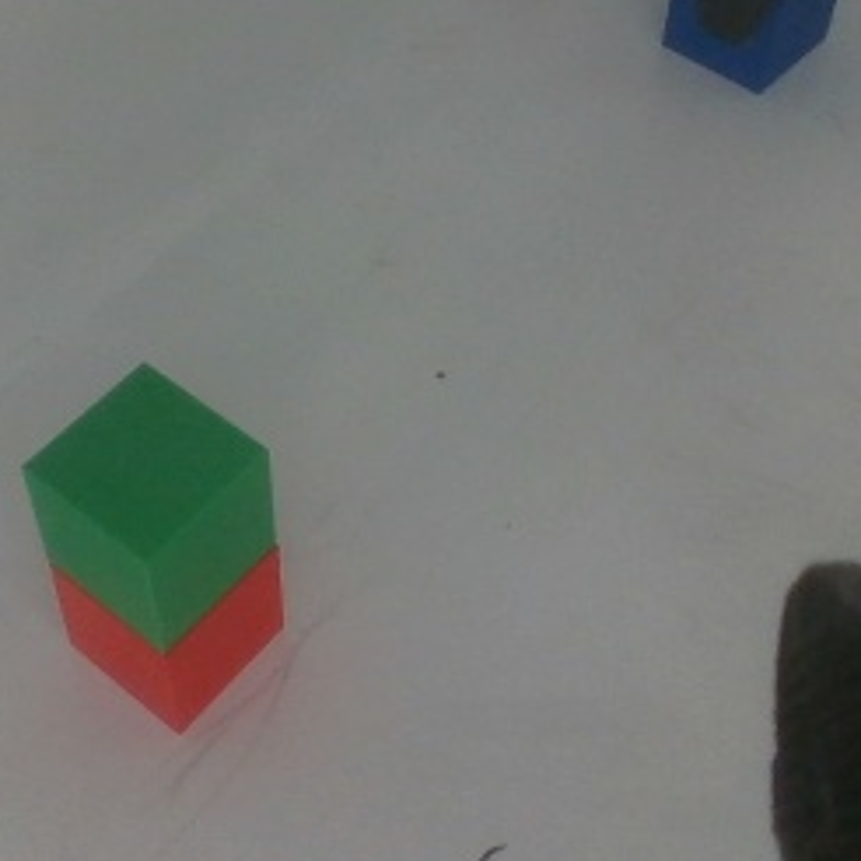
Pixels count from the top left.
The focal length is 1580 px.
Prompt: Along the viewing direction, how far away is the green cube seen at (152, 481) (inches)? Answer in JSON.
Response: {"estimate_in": 17.5}

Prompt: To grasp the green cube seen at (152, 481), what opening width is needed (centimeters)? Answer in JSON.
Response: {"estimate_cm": 6.7}

